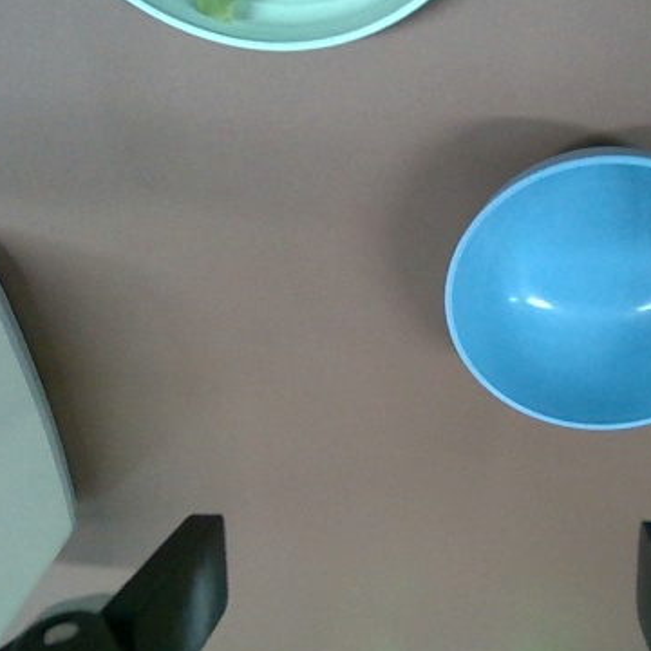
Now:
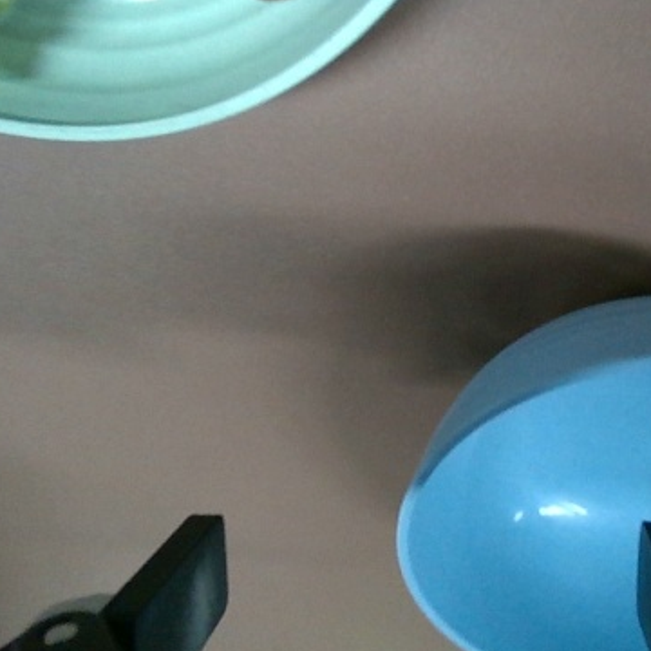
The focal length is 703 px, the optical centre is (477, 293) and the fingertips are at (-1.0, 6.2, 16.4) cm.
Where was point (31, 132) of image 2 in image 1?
[244, 45]
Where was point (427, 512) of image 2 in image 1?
[463, 280]
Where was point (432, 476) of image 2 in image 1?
[465, 249]
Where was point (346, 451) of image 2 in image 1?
[403, 281]
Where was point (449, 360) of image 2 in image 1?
[474, 206]
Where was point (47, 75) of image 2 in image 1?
[256, 17]
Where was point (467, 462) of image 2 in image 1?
[486, 245]
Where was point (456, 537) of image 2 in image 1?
[479, 303]
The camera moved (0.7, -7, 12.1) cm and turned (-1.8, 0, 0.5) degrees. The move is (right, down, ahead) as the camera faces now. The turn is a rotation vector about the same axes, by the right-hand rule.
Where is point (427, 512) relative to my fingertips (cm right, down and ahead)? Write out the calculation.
Same point in image 1: (463, 280)
Lens distortion: small
Corrected for the turn = (463, 280) rotated by (1.8, 0, -0.5) degrees = (463, 258)
Parallax in y = 258 - 512 = -254 px
Pixels from centre = 258 - 293 = -35 px
Depth = (focal length · move down - pixels from centre · move ahead) / parallax = (703 · (-7) - (-35) · 12.1) / (-254) = (-4921 - (-423.5)) / (-254) = -4497.5 / (-254) = 17.7 cm
Right of the camera = (x - centre x) · depth / focal length = (427 - 477) · 17.7 / 703 = -1.3 cm
Down from the camera = (y - centre y) · depth / focal length = (512 - 293) · 17.7 / 703 = 5.5 cm
Offset = (right, down, depth) - fingertips = (-1.3, 5.5, 17.7) - (-1.0, 6.2, 16.4) = (-0.3, -0.7, 1.3) cm
If I closed now, would that point be between the fingertips? maybe
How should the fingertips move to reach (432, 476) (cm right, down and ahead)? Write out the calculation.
Same point in image 1: (465, 249)
Lens distortion: small
Corrected for the turn = (465, 249) rotated by (1.8, 0, -0.5) degrees = (464, 227)
Parallax in y = 227 - 476 = -249 px
Pixels from centre = 227 - 293 = -66 px
Depth = (focal length · move down - pixels from centre · move ahead) / parallax = (703 · (-7) - (-66) · 12.1) / (-249) = (-4921 - (-798.6)) / (-249) = -4122.4 / (-249) = 16.6 cm
Right of the camera = (x - centre x) · depth / focal length = (432 - 477) · 16.6 / 703 = -1.1 cm
Down from the camera = (y - centre y) · depth / focal length = (476 - 293) · 16.6 / 703 = 4.3 cm
Offset = (right, down, depth) - fingertips = (-1.1, 4.3, 16.6) - (-1.0, 6.2, 16.4) = (-0.1, -1.9, 0.2) cm
If I closed now, would that point be between the fingertips? no
